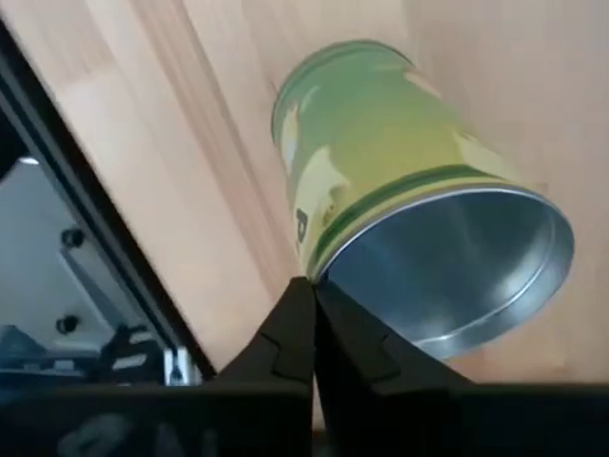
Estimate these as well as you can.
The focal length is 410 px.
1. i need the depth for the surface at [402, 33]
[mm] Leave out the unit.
184
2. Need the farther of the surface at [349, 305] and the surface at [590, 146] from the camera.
surface at [590, 146]
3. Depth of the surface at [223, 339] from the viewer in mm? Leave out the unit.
284
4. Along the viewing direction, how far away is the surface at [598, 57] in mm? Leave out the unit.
183
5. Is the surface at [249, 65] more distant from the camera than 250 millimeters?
no
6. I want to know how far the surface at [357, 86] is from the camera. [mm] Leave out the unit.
145
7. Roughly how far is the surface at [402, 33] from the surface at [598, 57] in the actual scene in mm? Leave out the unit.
82
